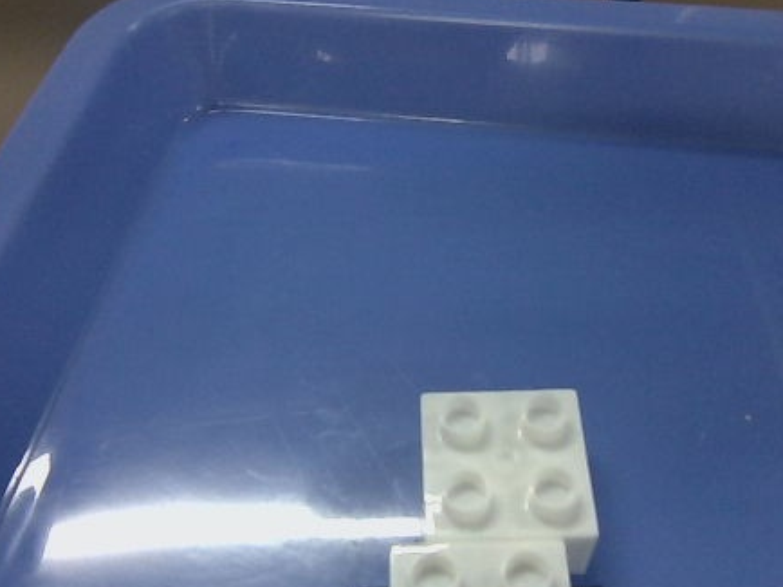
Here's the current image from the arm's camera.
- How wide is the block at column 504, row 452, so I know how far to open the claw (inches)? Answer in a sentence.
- Measured across, the block at column 504, row 452 comes to 1.2 in.
